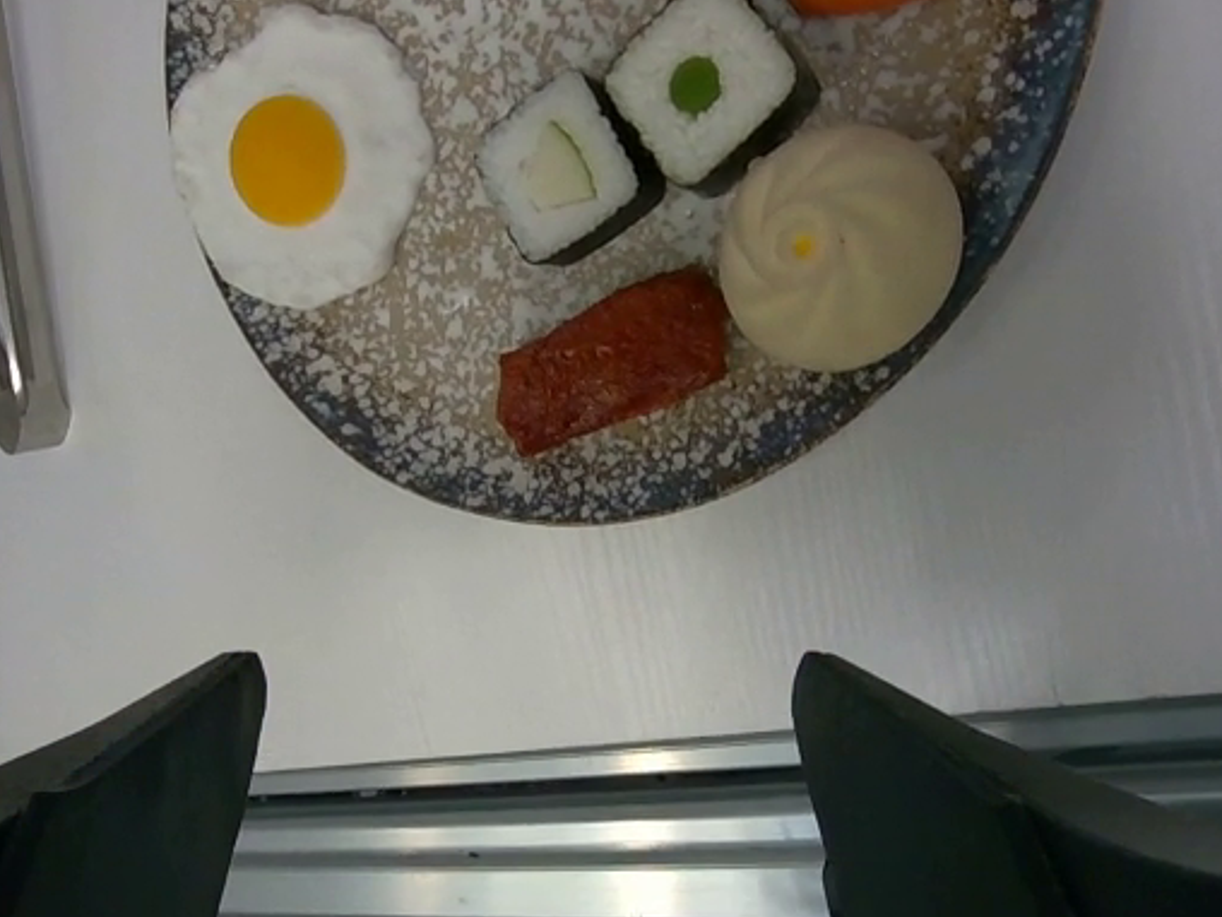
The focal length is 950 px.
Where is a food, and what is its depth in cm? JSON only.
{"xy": [304, 152], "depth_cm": 29.8}
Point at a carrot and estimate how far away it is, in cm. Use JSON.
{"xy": [823, 1], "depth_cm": 22.9}
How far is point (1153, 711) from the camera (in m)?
0.260
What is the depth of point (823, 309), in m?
0.223
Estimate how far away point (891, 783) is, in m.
0.109
